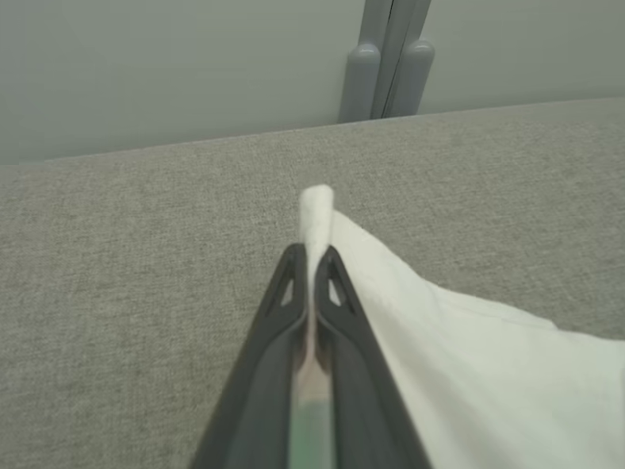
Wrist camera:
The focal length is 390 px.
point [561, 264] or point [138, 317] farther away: Point [561, 264].
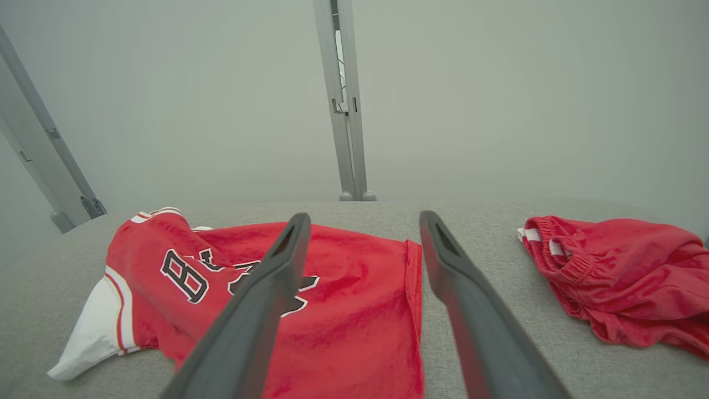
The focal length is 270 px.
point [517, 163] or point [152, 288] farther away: Point [517, 163].
